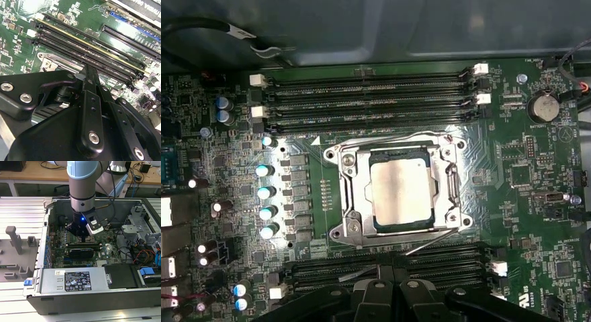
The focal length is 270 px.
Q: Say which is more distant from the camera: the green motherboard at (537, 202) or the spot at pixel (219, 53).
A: green motherboard at (537, 202)
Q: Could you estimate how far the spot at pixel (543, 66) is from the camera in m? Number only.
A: 0.203
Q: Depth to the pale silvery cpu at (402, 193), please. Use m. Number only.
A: 0.184
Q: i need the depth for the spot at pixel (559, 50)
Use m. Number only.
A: 0.194
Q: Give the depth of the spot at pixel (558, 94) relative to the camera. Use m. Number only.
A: 0.204
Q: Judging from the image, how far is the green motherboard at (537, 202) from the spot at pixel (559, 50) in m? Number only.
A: 0.115
